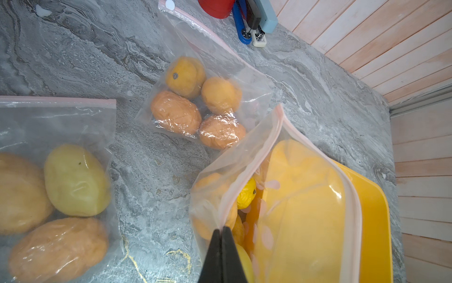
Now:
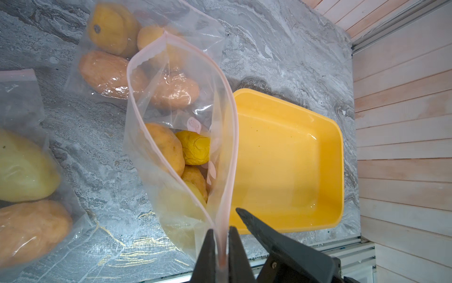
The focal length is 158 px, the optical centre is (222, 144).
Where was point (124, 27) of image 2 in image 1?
[195, 76]
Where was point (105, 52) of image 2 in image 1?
[174, 93]
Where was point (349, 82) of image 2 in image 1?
[389, 145]
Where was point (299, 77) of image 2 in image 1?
[336, 134]
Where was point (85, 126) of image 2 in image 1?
[140, 151]
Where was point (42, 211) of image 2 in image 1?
[89, 230]
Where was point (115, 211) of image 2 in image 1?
[146, 242]
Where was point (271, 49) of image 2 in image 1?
[310, 104]
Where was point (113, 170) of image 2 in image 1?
[154, 198]
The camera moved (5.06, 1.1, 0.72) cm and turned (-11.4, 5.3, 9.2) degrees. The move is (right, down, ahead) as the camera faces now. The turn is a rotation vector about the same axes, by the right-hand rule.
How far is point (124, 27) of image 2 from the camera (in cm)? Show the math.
Same point in image 1: (195, 76)
Lens distortion: small, but non-square pixels can throw off triangulation
Depth ≈ 21.8 cm
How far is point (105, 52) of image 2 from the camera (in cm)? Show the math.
Same point in image 1: (174, 93)
Lens distortion: small, but non-square pixels can throw off triangulation
Depth ≈ 22.8 cm
